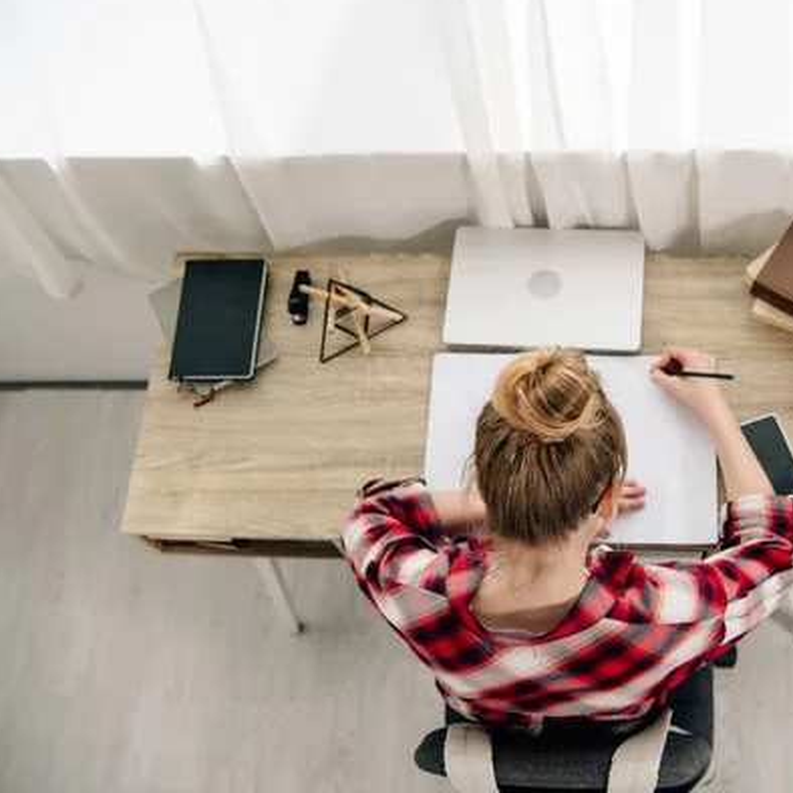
The depth at the point at column 614, row 626 is 2.15 m.
Measured from the camera, the open notebook at column 645, row 425 is 2.50 m away.
Looking through the camera, the smartphone is about 2.48 m away.
The camera sees the black notebook at column 218, row 319 at a depth of 2.65 m.
The distance of the smartphone at column 775, row 455 from the open notebook at column 645, row 425 is about 0.20 m.
The distance separating the black notebook at column 218, row 319 and the point at column 777, row 524 is roughly 0.96 m.
